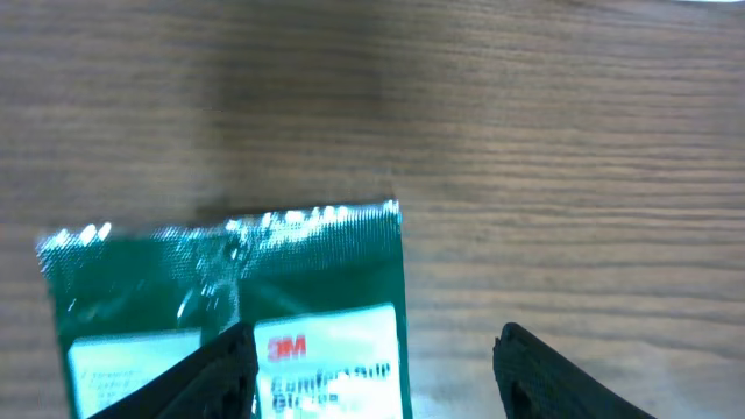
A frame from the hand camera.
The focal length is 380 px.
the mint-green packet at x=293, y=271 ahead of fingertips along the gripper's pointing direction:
5.8 centimeters.
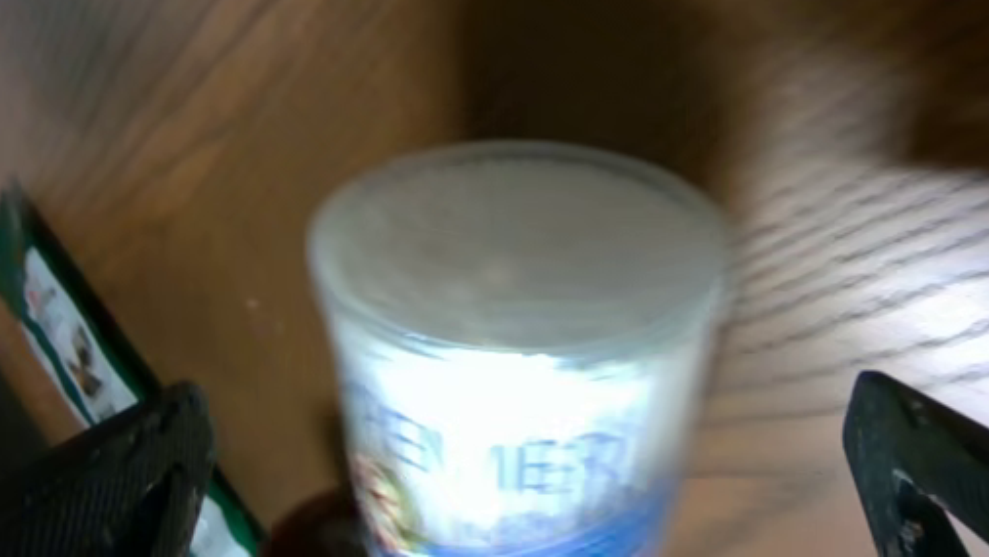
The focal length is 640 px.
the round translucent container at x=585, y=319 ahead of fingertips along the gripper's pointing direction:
1.1 centimeters.
